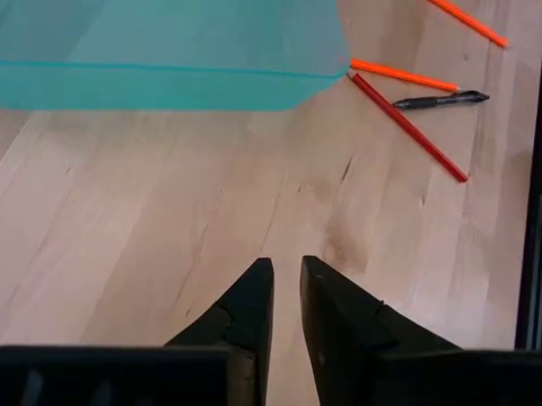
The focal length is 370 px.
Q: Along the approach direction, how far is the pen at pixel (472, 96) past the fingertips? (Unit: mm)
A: Approximately 330 millimetres
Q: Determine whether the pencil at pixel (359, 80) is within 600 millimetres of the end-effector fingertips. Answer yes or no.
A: Yes
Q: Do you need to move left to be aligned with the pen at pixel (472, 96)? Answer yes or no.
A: No
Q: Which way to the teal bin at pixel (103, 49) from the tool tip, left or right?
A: Left
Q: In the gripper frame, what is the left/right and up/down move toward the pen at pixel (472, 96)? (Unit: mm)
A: 241 millimetres right; 33 millimetres up
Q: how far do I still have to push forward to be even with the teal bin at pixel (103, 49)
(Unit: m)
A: Approximately 0.205 metres
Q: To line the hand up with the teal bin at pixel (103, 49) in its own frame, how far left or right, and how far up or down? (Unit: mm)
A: 122 millimetres left; 74 millimetres up
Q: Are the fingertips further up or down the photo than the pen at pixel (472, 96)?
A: Down
